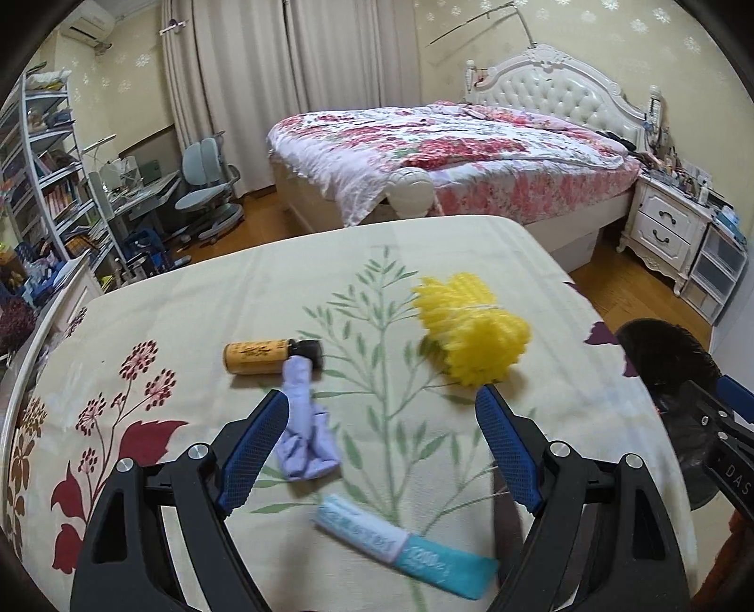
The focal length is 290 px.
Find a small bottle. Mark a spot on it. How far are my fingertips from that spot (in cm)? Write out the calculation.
Where the fingertips would meet: at (378, 391), depth ≈ 13.1 cm
Small bottle: at (241, 358), depth ≈ 18.1 cm
Forward = object depth - fingertip depth = 18.1 - 13.1 = 5.0 cm
Right of the fingertips ≈ -9.3 cm
Down from the fingertips ≈ -0.6 cm
Total distance = sqrt(forward^2 + right^2 + down^2) = sqrt(5.0^2 + (-9.3)^2 + (-0.6)^2) = 10.6 cm
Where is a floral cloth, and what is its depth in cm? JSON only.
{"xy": [522, 166], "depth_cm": 64.7}
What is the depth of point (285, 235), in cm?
178.7
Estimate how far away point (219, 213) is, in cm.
204.2
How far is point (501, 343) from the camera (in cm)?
15.4
